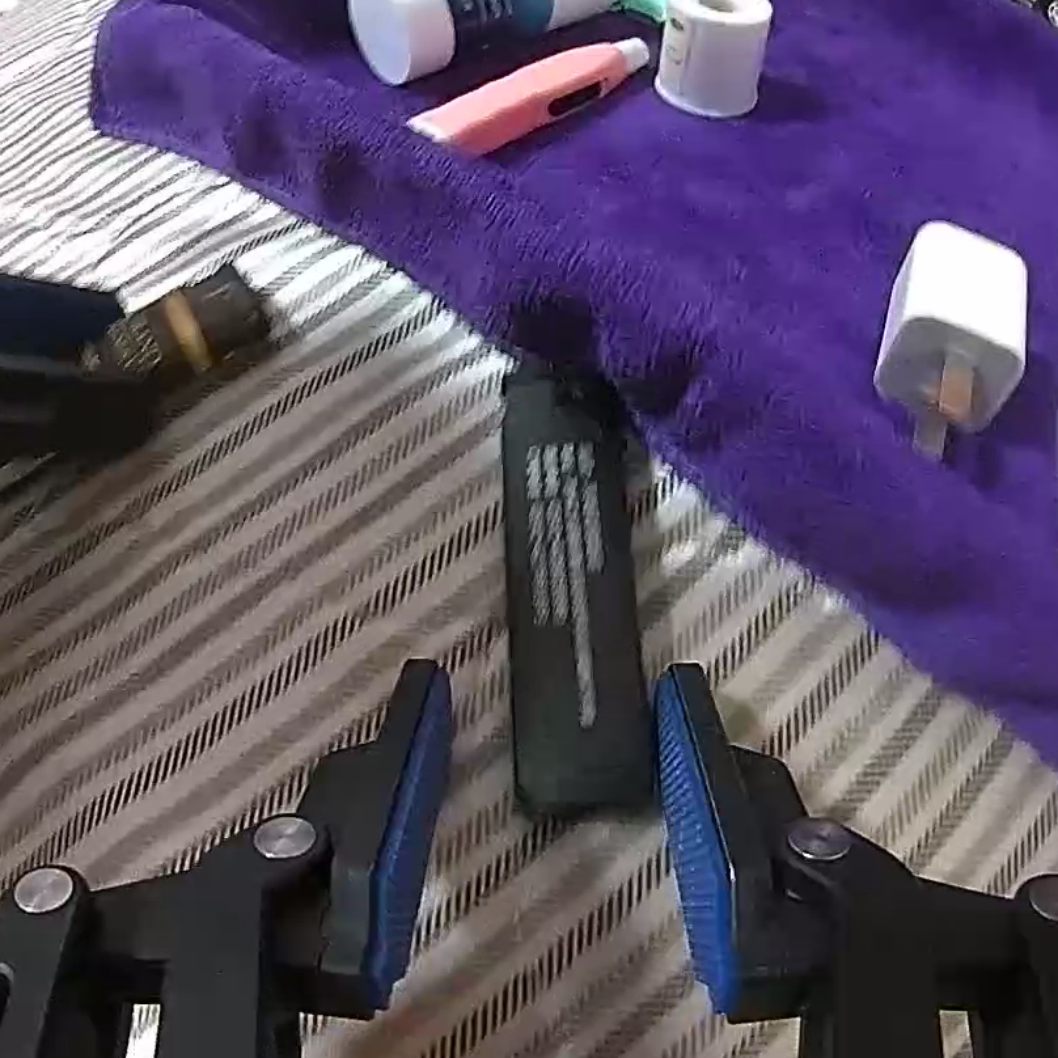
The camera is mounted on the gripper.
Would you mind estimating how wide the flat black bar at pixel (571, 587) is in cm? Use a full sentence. The real width of the flat black bar at pixel (571, 587) is roughly 2.1cm.
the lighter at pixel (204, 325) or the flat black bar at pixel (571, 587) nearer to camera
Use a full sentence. Comparing the lighter at pixel (204, 325) with the flat black bar at pixel (571, 587), the nearer to the camera is the flat black bar.
